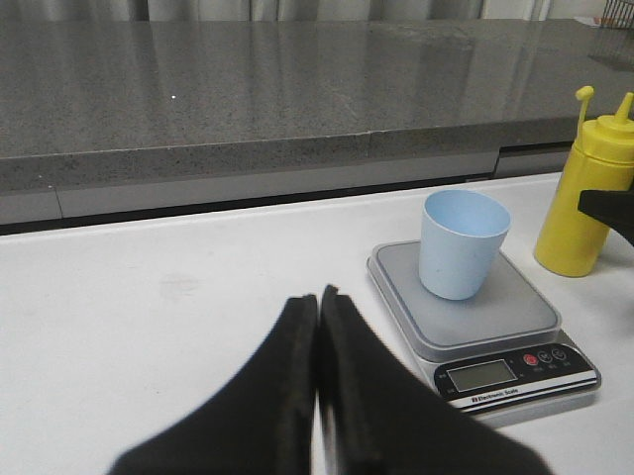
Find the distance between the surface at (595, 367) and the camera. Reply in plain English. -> The surface at (595, 367) sits 417 millimeters from the camera.
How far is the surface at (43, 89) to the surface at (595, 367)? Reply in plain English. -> distance from the surface at (43, 89) to the surface at (595, 367) is roughly 728 millimeters
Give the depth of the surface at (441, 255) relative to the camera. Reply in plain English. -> The surface at (441, 255) has a depth from the camera of 421 millimeters.
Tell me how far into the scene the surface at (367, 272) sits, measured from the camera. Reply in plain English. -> The surface at (367, 272) lies at roughly 533 millimeters from the camera.
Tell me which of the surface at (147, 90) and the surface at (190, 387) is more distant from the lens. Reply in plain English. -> Between the surface at (147, 90) and the surface at (190, 387), the object deeper in the scene is the surface at (147, 90).
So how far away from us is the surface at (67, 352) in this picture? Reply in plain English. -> The range from the camera to the surface at (67, 352) is 422 millimeters.
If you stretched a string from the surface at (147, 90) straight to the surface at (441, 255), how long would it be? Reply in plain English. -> Straight-line distance, the surface at (147, 90) to the surface at (441, 255): 486 millimeters.
